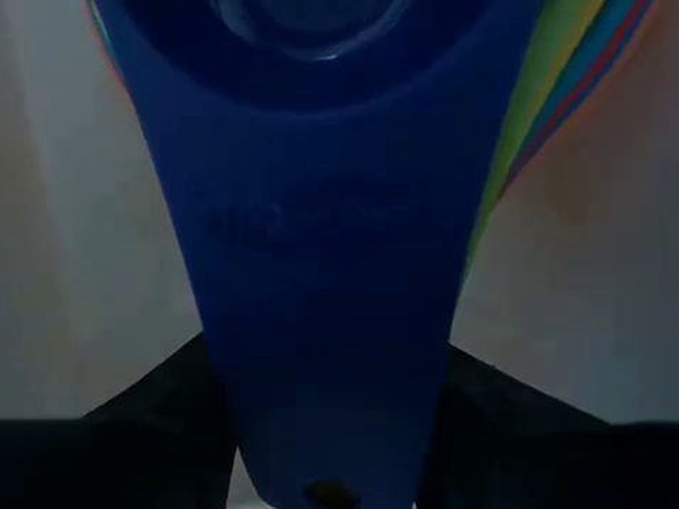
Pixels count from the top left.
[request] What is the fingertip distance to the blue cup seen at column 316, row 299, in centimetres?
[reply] 5.0 centimetres
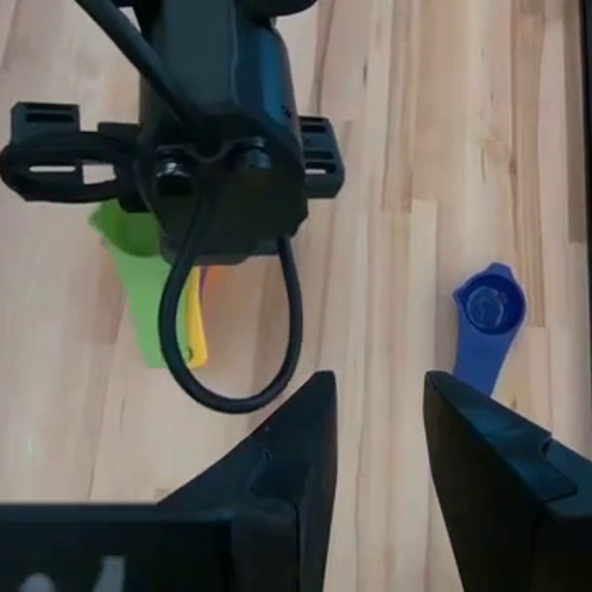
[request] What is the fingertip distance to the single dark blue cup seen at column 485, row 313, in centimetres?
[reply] 35.3 centimetres
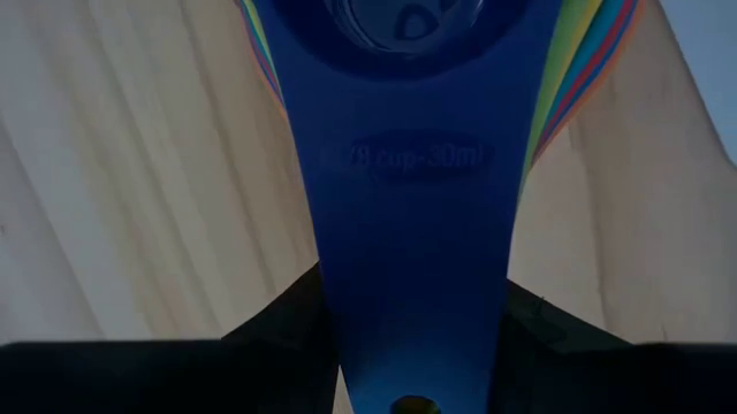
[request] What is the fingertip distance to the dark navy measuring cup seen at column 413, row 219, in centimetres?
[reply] 5.2 centimetres
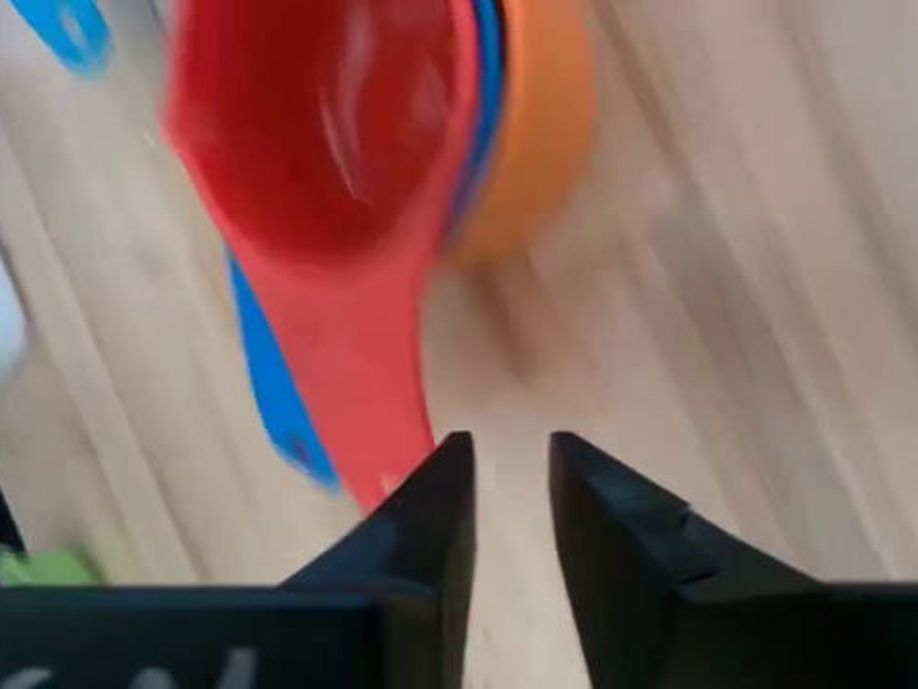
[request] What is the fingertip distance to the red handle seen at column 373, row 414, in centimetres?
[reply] 3.6 centimetres
